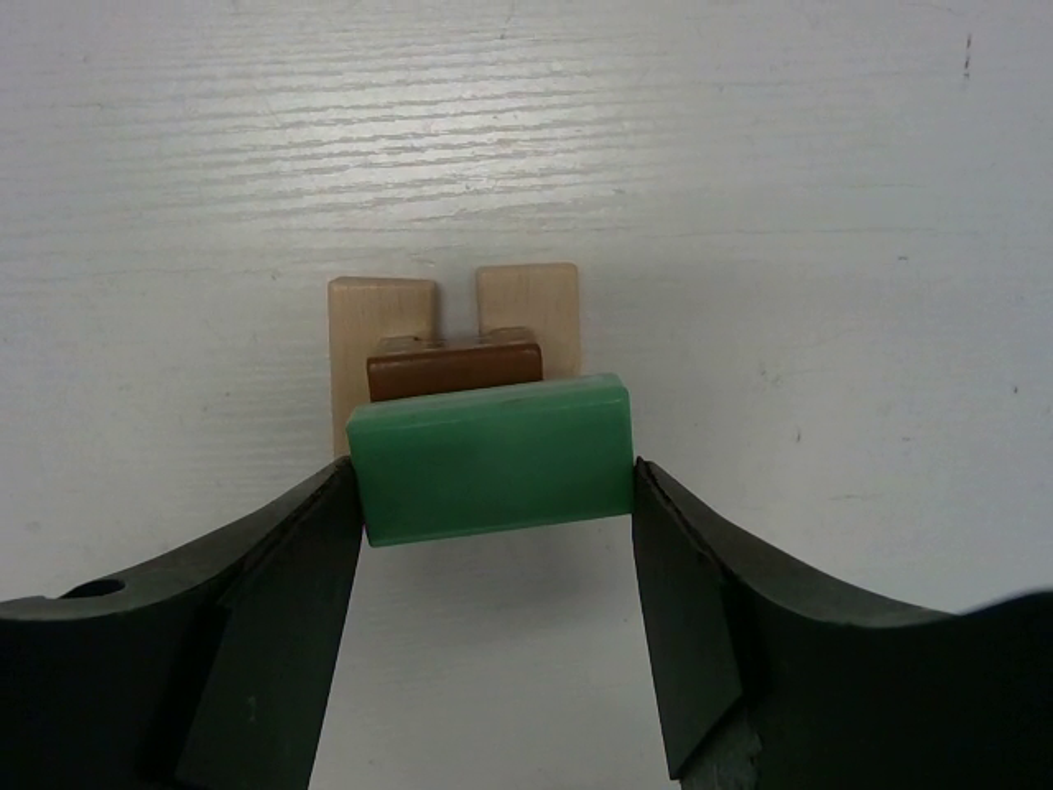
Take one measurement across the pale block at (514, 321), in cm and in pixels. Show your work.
True size ≈ 2.9 cm
Edge pixels: (479, 323), (577, 319)
Size in pixels = √((577 − 479)² + (323 − 319)²) = 98 px
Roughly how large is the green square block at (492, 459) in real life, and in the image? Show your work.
True size ≈ 5.9 cm
Edge pixels: (358, 477), (631, 442)
Size in pixels = √((631 − 358)² + (477 − 442)²) = 275 px
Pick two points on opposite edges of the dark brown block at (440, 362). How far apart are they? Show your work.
True size ≈ 4.3 cm
Edge pixels: (367, 372), (538, 350)
Size in pixels = √((538 − 367)² + (372 − 350)²) = 172 px
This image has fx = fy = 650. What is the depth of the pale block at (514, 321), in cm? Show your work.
Distance from the camera = focal length × true size ÷ size in pixels = 650 × 2.9 ÷ 98 = 19.2 cm
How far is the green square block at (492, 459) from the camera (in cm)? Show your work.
Distance from the camera = focal length × true size ÷ size in pixels = 650 × 5.9 ÷ 275 = 13.9 cm
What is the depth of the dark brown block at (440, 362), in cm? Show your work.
Distance from the camera = focal length × true size ÷ size in pixels = 650 × 4.3 ÷ 172 = 16.2 cm
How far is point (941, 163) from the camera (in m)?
0.21
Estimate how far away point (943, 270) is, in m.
0.21
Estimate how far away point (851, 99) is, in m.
0.20
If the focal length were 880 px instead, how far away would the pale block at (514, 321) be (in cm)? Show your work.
Distance from the camera = focal length × true size ÷ size in pixels = 880 × 2.9 ÷ 98 = 26.0 cm
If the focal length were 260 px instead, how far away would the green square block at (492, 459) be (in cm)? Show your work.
Distance from the camera = focal length × true size ÷ size in pixels = 260 × 5.9 ÷ 275 = 5.6 cm
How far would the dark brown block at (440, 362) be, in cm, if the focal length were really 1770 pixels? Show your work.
Distance from the camera = focal length × true size ÷ size in pixels = 1770 × 4.3 ÷ 172 = 44.2 cm
